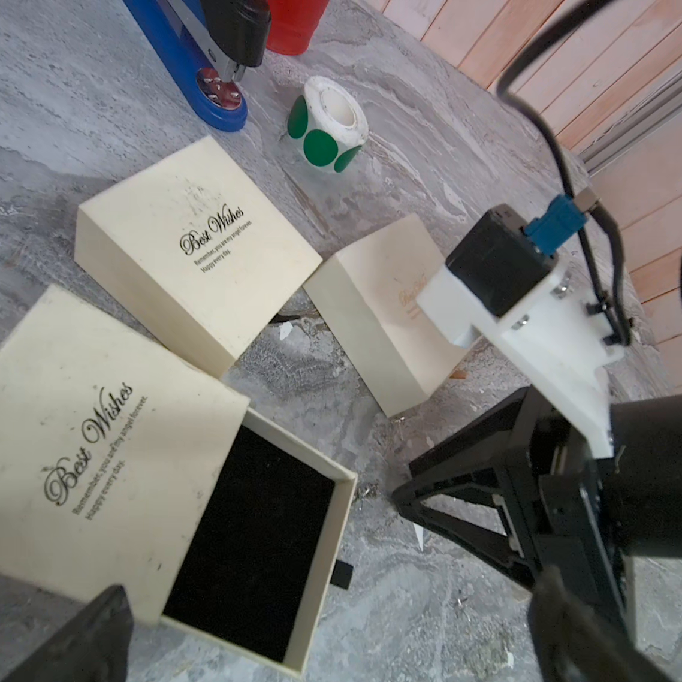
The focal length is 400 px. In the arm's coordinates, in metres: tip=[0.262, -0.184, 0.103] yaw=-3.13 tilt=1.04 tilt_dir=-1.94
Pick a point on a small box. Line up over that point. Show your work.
Small box: at (94, 470)
Going straight down, the gripper lands at: (228, 590)
Error right in the image ≈ -0.053 m
Error up in the image ≈ 0.032 m
Image right, in the arm's axes = (cos(yaw), sin(yaw)) = (cos(-3.13), sin(-3.13)) = (-1.000, -0.012)
Image up, in the arm's axes = (-sin(yaw), cos(yaw)) = (0.012, -1.000)
Move = error right × image right + error up × image up = -0.053 × (-1.000, -0.012) + 0.032 × (0.012, -1.000) = (0.053, -0.031) m
New position = tip + move = (0.262, -0.184) + (0.053, -0.031) = (0.315, -0.215) m
Distance to move = √(0.053² + (-0.031)²) = 0.061 m
Lined up before moving (within 0.02 m)? 0.061 ≥ 0.02, so no
